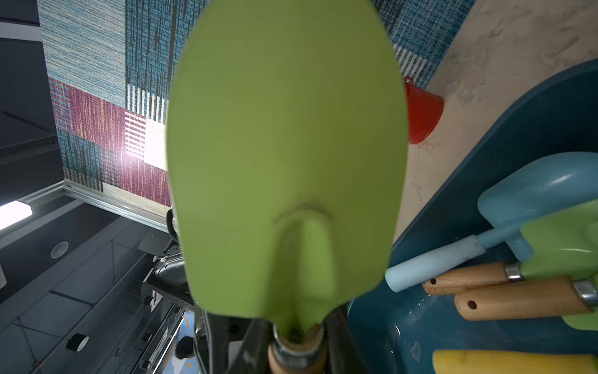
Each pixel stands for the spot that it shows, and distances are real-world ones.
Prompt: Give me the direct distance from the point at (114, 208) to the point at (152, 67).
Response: 49.1 centimeters

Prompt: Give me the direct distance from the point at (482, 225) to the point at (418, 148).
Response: 21.7 centimeters

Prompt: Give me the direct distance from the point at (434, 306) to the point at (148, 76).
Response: 77.5 centimeters

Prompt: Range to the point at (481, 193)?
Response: 20.5 centimeters

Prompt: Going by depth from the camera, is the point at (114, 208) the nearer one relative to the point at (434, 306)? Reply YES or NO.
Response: NO

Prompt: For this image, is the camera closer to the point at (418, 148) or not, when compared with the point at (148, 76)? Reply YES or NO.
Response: YES

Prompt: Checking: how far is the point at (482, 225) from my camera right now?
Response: 22.4 centimeters

